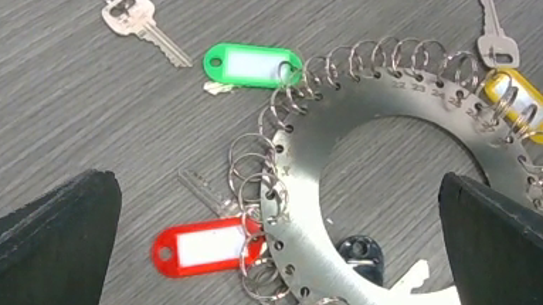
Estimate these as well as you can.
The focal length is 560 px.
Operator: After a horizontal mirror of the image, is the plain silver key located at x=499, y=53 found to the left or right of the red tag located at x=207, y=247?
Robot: Left.
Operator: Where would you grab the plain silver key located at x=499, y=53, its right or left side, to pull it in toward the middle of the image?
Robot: Left.
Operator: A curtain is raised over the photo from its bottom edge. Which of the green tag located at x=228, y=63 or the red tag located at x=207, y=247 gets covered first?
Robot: The red tag.
